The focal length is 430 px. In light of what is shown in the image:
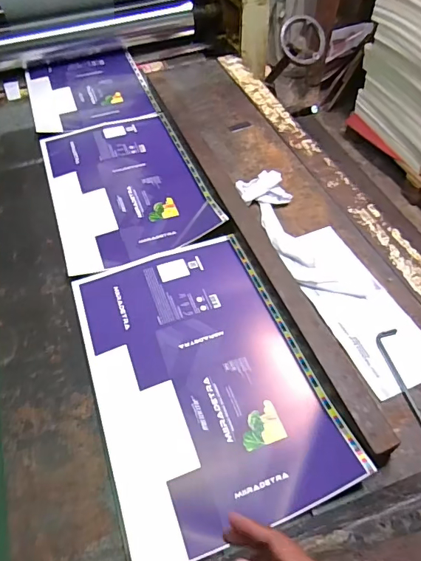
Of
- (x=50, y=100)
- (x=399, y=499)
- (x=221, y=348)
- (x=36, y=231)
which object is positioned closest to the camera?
(x=399, y=499)

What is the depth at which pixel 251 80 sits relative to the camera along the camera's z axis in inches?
43.72

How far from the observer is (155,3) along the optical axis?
1.24 meters

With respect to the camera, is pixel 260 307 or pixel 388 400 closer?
pixel 388 400

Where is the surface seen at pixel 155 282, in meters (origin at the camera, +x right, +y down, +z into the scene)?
(-0.089, 0.003, 0.695)

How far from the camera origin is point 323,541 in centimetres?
45.3

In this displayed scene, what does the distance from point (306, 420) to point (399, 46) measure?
72.23 inches

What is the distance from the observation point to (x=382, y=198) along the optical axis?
7.003 feet

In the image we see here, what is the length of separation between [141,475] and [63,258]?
0.39 meters

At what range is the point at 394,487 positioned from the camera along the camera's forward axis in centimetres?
49.6

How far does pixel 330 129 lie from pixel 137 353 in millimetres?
2156

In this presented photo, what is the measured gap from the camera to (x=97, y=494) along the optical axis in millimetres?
511

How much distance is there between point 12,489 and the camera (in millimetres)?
519

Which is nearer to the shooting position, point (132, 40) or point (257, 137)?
point (257, 137)

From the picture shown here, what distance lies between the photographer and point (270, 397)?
1.895ft

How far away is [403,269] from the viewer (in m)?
0.71

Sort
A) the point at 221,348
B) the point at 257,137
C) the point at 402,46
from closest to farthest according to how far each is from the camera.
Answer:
the point at 221,348 → the point at 257,137 → the point at 402,46

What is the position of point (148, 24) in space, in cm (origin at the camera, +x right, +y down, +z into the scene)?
(-17.6, -72.0, 120.4)

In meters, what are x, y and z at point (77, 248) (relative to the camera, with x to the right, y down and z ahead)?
(-0.234, -0.057, 0.755)

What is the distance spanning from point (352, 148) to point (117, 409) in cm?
208.8

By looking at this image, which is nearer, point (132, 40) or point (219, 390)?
point (219, 390)

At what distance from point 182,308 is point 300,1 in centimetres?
245.4

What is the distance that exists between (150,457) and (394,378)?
0.34 m
